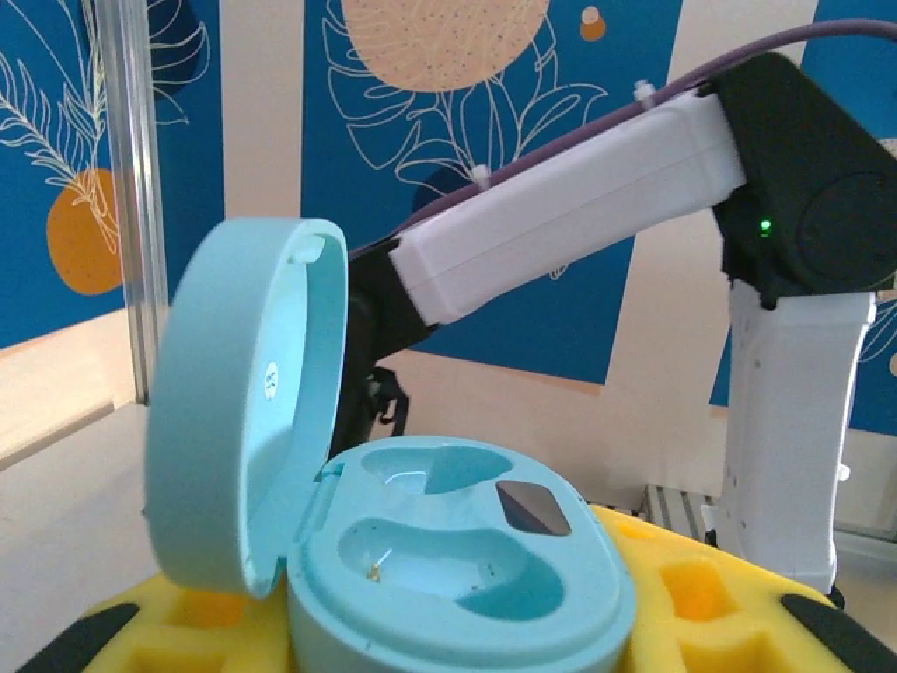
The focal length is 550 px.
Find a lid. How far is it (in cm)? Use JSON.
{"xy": [244, 396], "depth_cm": 5.8}
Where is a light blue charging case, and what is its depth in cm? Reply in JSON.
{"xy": [435, 554], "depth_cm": 7.4}
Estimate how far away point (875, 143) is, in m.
0.239
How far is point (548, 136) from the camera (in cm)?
61.8
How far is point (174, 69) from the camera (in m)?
0.693
